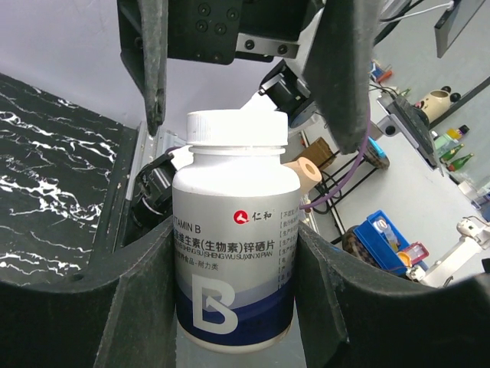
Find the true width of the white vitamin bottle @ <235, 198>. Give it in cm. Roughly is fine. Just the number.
5
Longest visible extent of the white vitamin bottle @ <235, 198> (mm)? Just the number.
85
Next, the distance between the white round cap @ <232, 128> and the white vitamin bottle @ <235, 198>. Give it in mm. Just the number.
23
